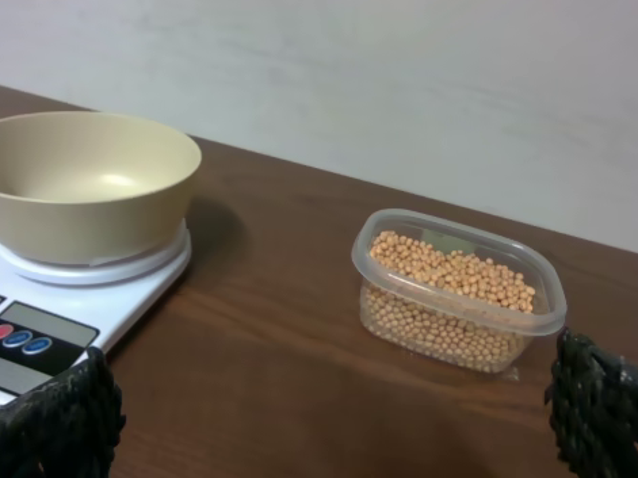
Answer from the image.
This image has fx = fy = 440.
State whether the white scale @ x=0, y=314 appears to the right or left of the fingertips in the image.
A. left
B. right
A
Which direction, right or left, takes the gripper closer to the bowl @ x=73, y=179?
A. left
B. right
A
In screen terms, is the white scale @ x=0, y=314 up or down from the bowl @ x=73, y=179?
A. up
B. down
B
